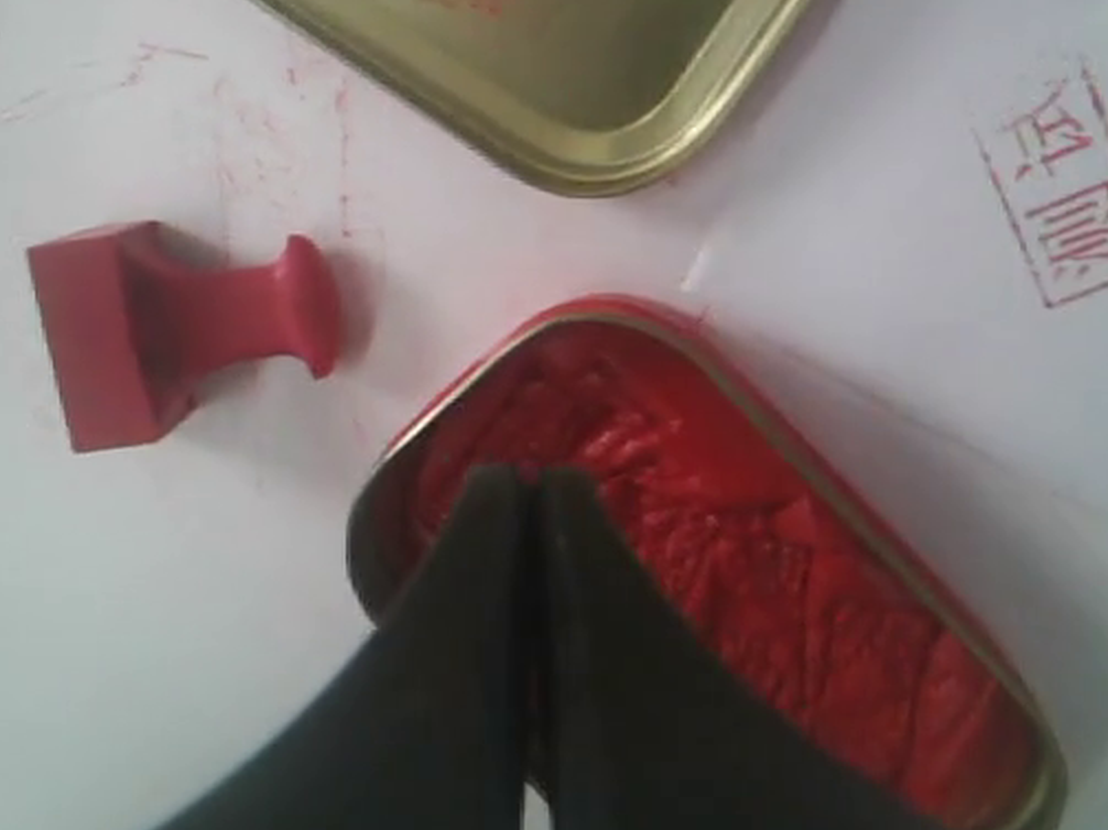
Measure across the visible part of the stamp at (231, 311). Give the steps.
True size ≈ 5.4 cm
Opposite edges: (49, 354), (338, 286)
Apparent size = sqrt((338 - 49)^2 + (354 - 286)^2) = 297 px
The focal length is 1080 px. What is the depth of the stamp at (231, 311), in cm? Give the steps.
Depth = focal length * true size / apparent size = 1080 * 5.4 / 297 = 19.6 cm
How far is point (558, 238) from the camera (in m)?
0.205
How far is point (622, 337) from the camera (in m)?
0.197
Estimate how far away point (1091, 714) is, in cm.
20.3
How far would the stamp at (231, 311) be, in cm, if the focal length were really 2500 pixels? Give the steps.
Depth = focal length * true size / apparent size = 2500 * 5.4 / 297 = 45.5 cm
